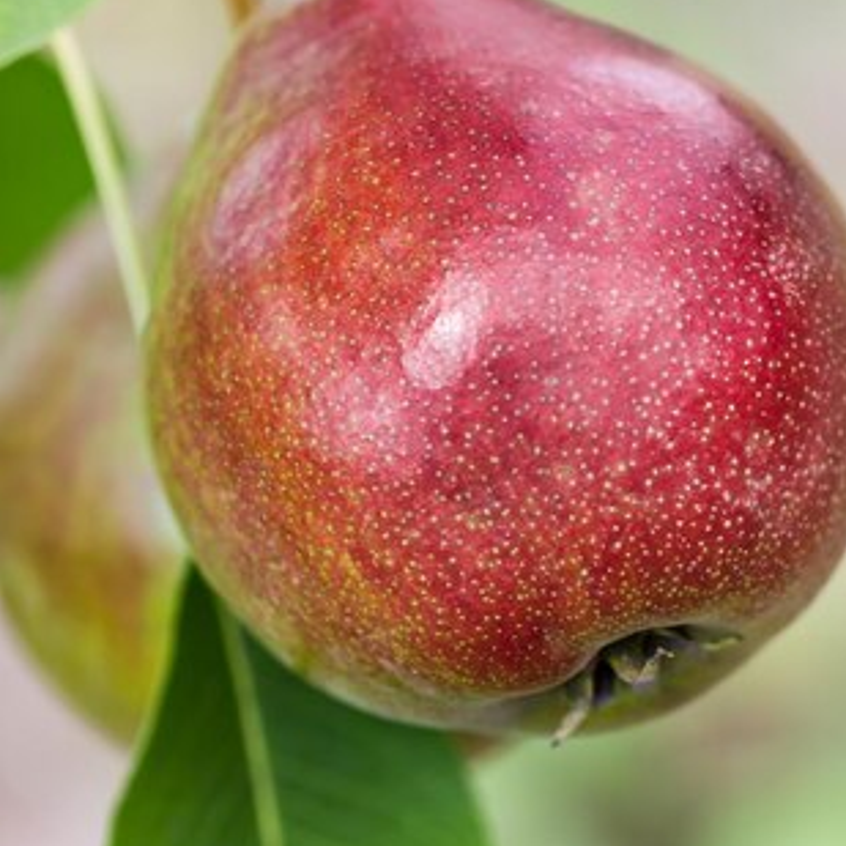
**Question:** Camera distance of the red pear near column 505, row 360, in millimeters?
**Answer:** 313 millimeters

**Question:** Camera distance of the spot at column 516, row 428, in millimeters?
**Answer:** 313 millimeters

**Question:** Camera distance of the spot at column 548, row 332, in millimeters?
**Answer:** 313 millimeters

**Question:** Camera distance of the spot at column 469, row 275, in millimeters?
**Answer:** 315 millimeters

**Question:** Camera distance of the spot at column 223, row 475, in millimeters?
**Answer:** 327 millimeters

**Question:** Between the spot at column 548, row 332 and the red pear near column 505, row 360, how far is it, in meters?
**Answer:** 0.005 meters

